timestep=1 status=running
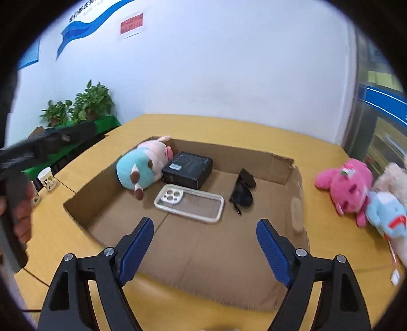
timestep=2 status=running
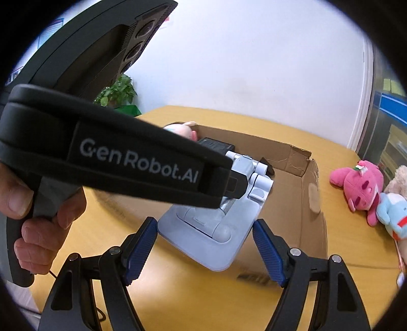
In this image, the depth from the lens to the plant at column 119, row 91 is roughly 38.4 inches.
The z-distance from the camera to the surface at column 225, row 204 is 4.7 inches.
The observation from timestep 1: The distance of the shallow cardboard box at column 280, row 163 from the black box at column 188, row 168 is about 9.6 inches.
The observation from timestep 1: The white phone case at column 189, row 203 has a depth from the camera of 14.1 inches.
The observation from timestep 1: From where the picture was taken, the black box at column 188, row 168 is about 15.2 inches away.
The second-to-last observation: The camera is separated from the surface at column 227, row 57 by 26.5 inches.
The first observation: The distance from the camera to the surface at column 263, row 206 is 13.5 inches.
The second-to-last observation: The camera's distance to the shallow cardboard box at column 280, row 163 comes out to 15.1 inches.
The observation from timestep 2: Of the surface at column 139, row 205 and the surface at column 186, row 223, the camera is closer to the surface at column 186, row 223.
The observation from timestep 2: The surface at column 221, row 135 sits 18.2 inches from the camera.
